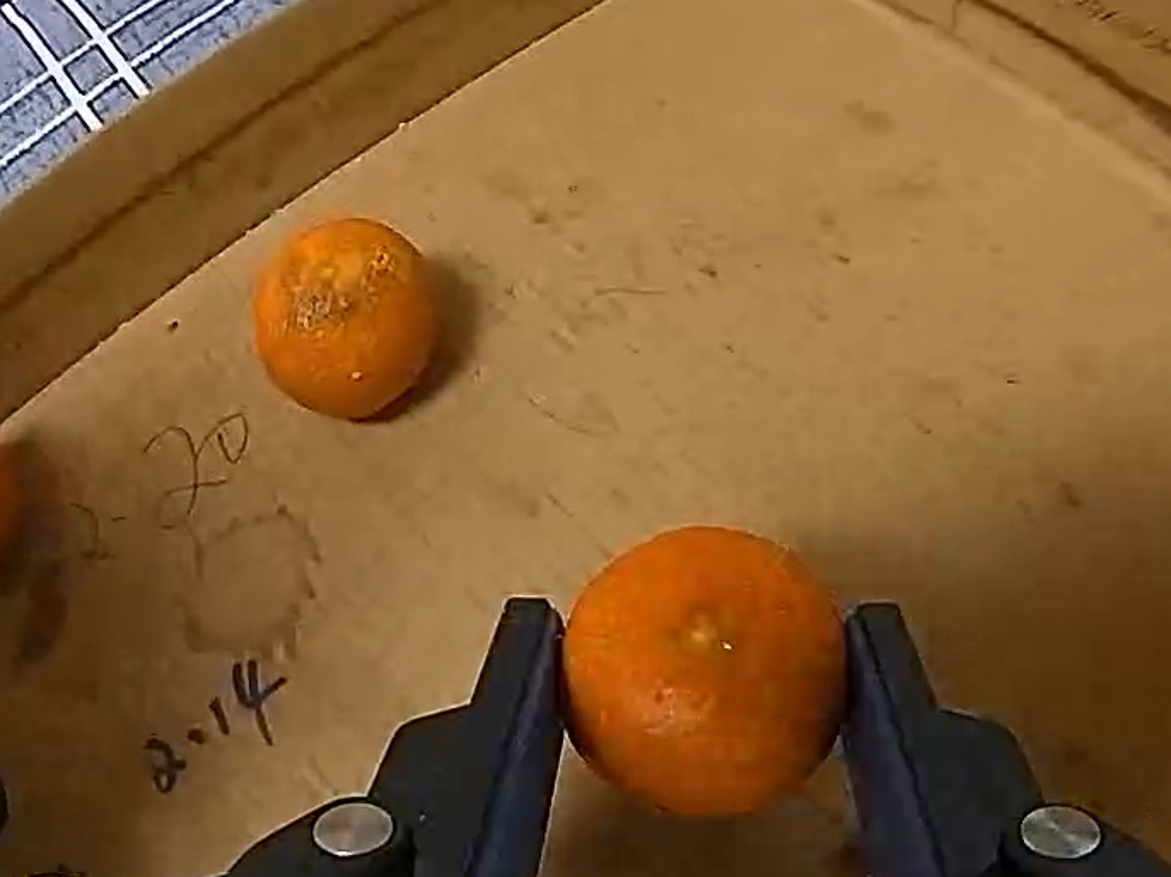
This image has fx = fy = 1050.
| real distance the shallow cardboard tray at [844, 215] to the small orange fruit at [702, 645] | 10.8 cm. |
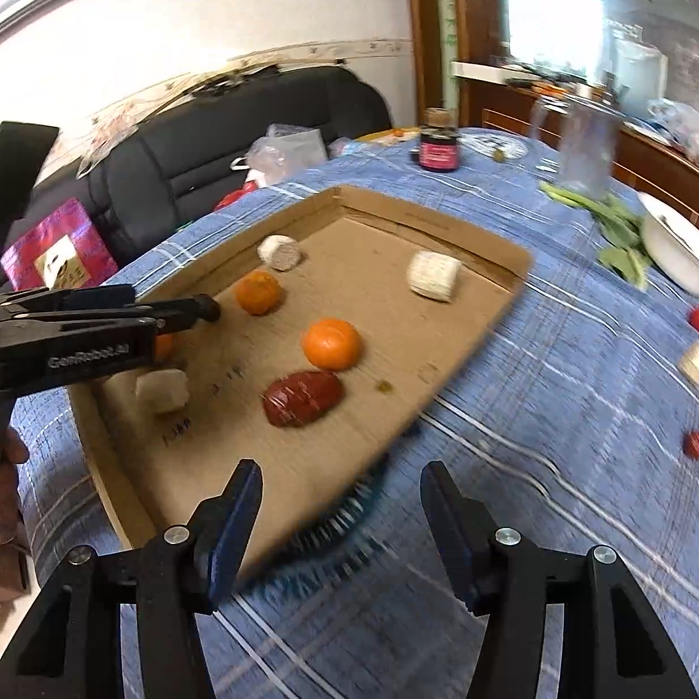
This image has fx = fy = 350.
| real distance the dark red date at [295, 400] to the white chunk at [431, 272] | 12.8 cm. |
